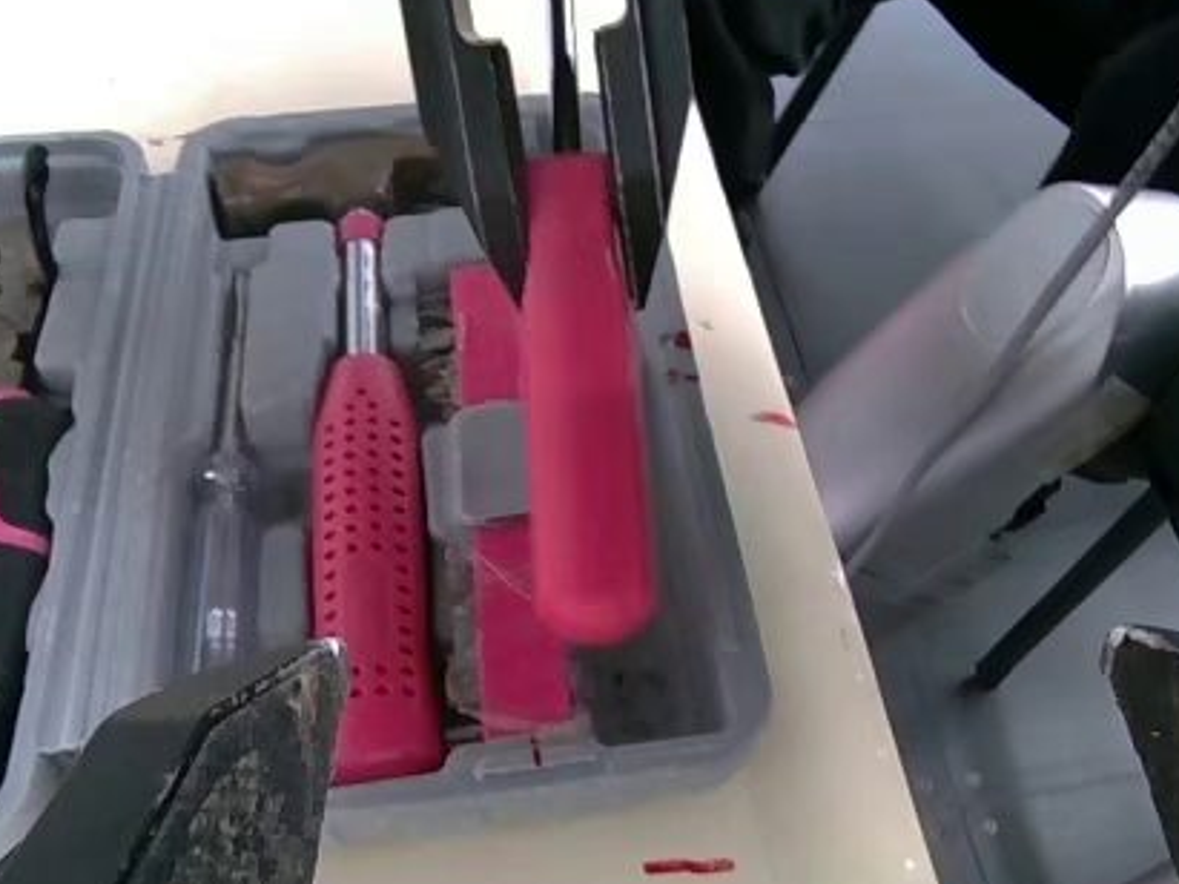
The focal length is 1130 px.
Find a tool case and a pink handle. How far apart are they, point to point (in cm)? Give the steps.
Tool case: pixel (675, 701), depth ≈ 20.5 cm
Pink handle: pixel (371, 503), depth ≈ 22.0 cm
Offset across the image ≈ 6.9 cm
Depth offset = 22.0 - 20.5 = 1.5 cm
Distance = √(offset across the image² + depth offset²) = √(6.9² + 1.5²) = 7.1 cm
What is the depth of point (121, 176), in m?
0.280
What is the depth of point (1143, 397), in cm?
38.9
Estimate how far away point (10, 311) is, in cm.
25.0
